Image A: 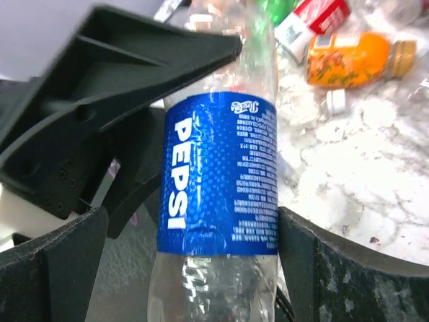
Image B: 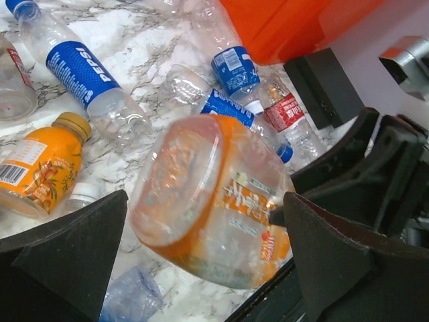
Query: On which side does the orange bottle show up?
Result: left
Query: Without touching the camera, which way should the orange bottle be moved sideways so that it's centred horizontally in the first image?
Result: left
